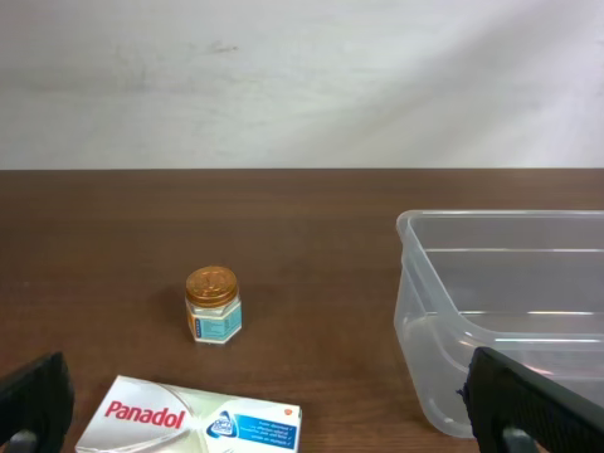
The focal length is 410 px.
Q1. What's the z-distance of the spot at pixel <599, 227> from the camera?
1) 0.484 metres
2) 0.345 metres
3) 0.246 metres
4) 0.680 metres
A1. 2

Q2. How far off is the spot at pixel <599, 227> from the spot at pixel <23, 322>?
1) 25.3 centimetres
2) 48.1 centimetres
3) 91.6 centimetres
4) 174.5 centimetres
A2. 2

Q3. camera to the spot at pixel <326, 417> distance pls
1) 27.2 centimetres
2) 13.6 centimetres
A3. 1

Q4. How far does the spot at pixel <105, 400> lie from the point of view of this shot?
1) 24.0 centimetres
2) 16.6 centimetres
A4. 1

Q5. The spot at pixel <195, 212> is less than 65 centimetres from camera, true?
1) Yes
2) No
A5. 1

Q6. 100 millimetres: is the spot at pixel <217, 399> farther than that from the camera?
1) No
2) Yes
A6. 2

